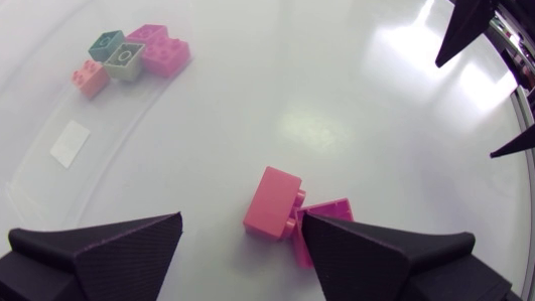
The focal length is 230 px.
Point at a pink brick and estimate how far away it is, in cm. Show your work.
Pixel: (269, 219)
Edges: (265, 235), (288, 173)
Span in the image = √((288 − 265)² + (235 − 173)²) = 66 px
Real span ≈ 3.0 cm
Distance = focal length × real span / span in the image = 230 × 3.0 / 66 = 10.5 cm
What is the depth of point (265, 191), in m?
0.103
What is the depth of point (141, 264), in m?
0.069
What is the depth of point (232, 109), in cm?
17.1
